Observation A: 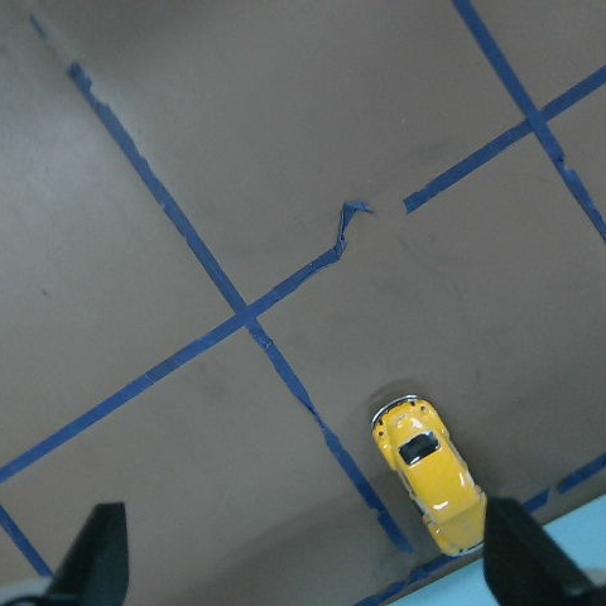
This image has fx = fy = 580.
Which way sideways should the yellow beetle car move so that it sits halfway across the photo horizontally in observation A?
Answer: Left.
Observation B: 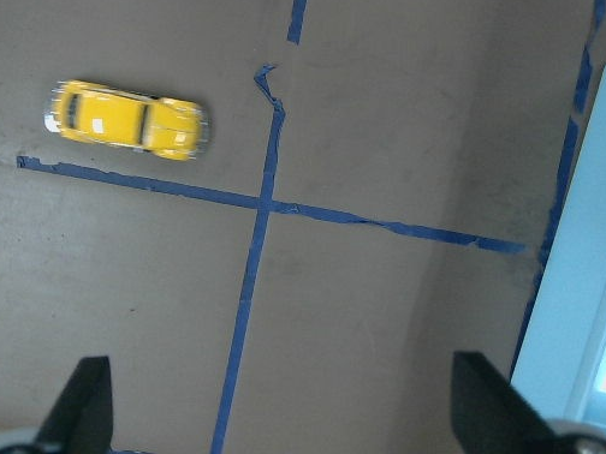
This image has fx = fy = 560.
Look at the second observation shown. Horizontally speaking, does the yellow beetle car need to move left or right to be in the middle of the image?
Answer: Right.
